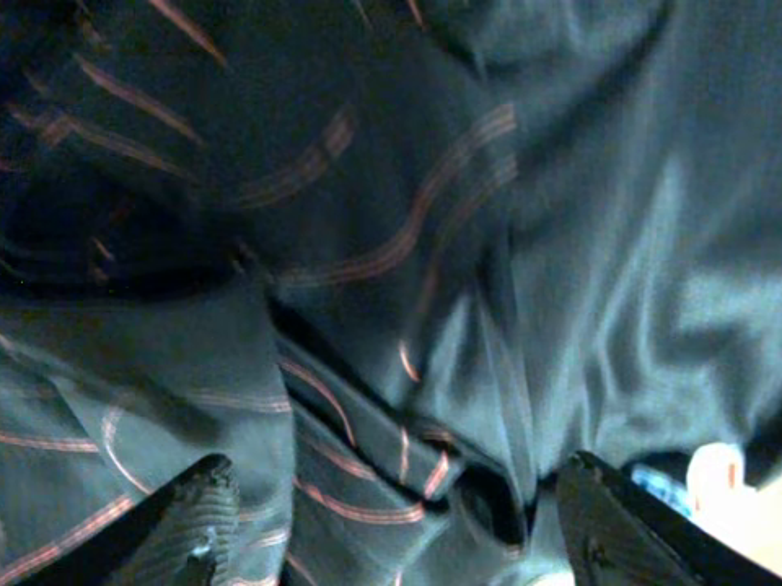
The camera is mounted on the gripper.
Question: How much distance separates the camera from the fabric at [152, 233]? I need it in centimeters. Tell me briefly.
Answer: Somewhere near 10.3 cm.

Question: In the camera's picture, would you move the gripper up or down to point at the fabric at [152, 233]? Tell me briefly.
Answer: Up.

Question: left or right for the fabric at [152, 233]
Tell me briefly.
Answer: Should be left.

